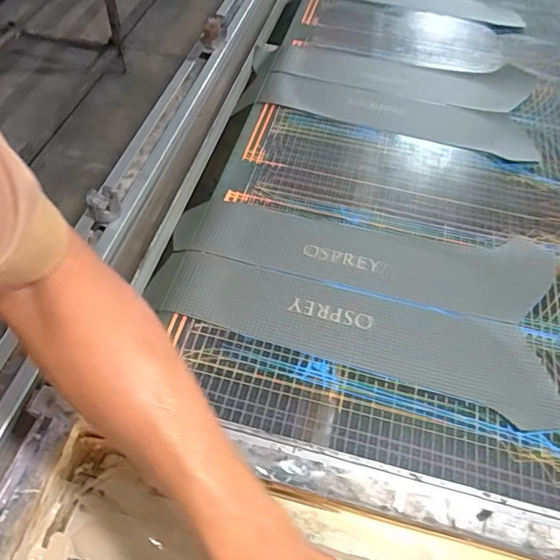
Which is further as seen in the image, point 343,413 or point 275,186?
point 275,186

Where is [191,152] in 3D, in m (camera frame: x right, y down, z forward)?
(-0.122, -0.175, 0.678)

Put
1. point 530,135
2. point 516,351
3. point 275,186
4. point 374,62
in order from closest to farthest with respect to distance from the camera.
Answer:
1. point 516,351
2. point 275,186
3. point 530,135
4. point 374,62

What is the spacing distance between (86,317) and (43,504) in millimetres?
206

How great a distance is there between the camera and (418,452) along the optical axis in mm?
464

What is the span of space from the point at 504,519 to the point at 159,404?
306 millimetres

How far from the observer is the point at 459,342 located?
0.535 meters

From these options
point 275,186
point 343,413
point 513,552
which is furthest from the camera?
point 275,186

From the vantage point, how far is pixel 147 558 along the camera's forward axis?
1.292 feet

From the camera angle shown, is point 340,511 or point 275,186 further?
point 275,186

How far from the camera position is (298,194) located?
2.156 ft

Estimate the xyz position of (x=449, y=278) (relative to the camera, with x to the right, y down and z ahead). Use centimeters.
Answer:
(19.2, -0.1, 57.3)

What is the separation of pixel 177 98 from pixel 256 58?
192mm

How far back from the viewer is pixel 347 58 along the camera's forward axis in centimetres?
88.3

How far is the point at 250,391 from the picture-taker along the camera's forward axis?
0.491 meters

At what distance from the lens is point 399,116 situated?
765mm

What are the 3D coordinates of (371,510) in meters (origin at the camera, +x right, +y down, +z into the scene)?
(0.074, 0.189, 0.410)

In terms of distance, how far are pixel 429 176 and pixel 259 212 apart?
24.8 centimetres

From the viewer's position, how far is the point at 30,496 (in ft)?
1.290

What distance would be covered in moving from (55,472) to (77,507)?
0.037 meters

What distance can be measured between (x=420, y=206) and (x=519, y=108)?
296 millimetres

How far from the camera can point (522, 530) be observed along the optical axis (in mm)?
406

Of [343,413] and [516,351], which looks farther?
[516,351]
